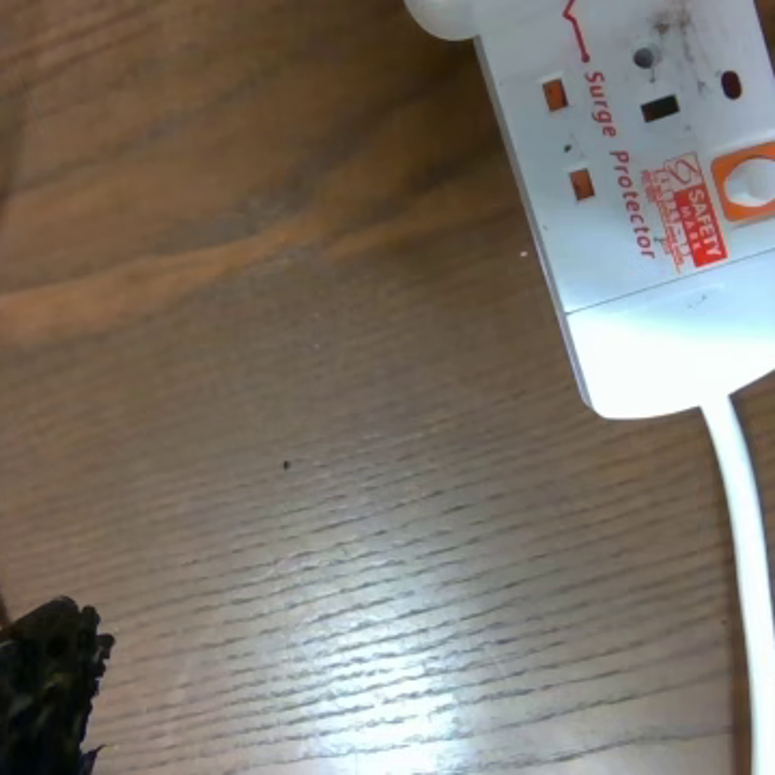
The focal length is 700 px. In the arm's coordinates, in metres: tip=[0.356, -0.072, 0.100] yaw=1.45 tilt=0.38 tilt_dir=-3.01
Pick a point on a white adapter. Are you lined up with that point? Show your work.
White adapter: at (633, 95)
Where the gripper would land: (454, 481)
Error right in the picture ≈ 0.043 m
Error up in the picture ≈ 0.099 m
Picture right, in the arm's axes = (cos(yaw), sin(yaw)) = (cos(1.45), sin(1.45)) = (0.121, 0.993)
Picture up, in the arm's axes = (-sin(yaw), cos(yaw)) = (-0.993, 0.121)
Move = error right · picture right + error up · picture up = 0.043 · (0.121, 0.993) + 0.099 · (-0.993, 0.121) = (-0.093, 0.055) m
Goal = tip + move = (0.356, -0.072) + (-0.093, 0.055) = (0.263, -0.017) m
Length of the move = √((-0.093)² + 0.055²) = 0.108 m
Lined up (within 0.02 m)? 0.108 ≥ 0.02, so no
